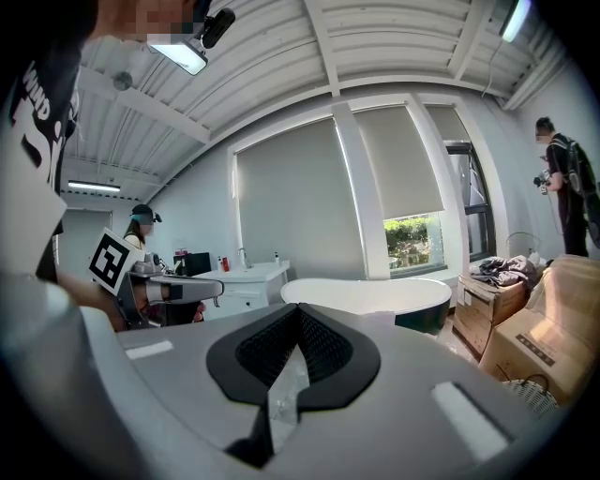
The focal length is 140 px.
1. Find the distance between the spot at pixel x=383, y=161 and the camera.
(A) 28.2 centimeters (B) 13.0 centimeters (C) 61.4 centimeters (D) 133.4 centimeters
(D) 133.4 centimeters
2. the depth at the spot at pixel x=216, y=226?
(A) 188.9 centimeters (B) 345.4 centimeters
(A) 188.9 centimeters
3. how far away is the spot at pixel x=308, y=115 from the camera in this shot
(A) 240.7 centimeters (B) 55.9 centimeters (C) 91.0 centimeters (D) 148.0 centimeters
(D) 148.0 centimeters
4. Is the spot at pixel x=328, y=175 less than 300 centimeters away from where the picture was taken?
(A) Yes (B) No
(A) Yes
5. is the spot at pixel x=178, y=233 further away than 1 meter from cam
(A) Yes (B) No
(A) Yes
